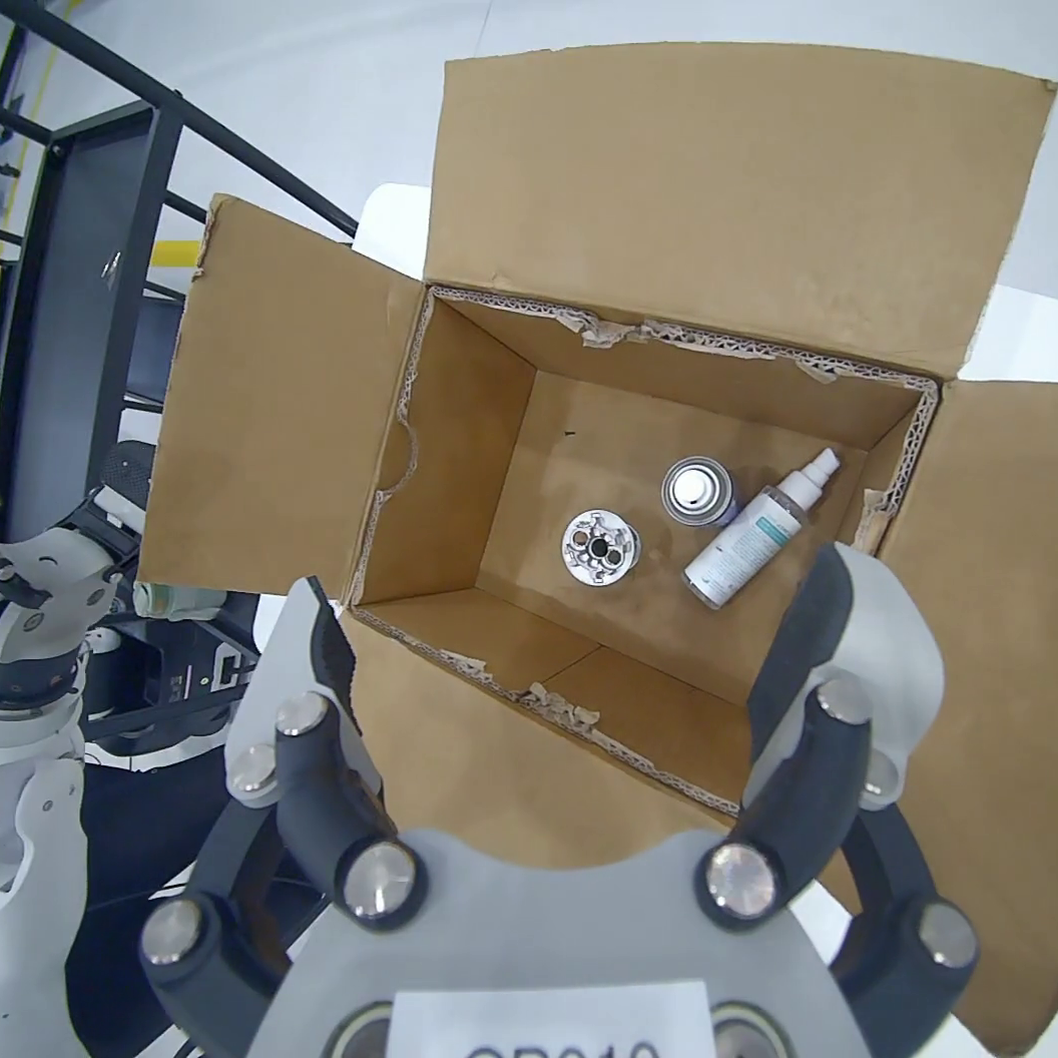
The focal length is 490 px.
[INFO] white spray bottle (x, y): (x=753, y=540)
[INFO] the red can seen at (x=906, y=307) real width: Not visible
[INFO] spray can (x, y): (x=695, y=490)
